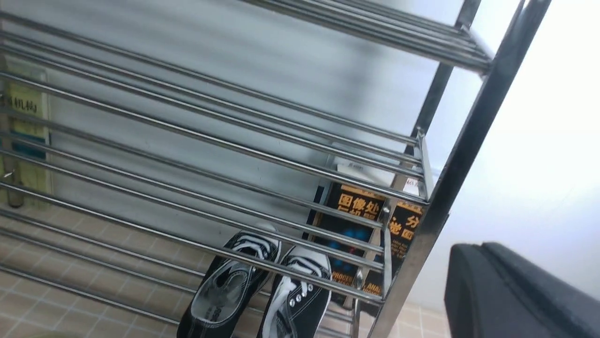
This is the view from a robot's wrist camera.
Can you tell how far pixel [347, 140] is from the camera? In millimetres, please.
609 millimetres

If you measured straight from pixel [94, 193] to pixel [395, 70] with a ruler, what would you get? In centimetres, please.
59.2 centimetres

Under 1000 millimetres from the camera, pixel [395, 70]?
Yep

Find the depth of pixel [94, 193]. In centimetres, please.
80.5 centimetres

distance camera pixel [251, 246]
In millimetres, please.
620 millimetres

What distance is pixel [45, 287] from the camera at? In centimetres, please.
67.6 centimetres

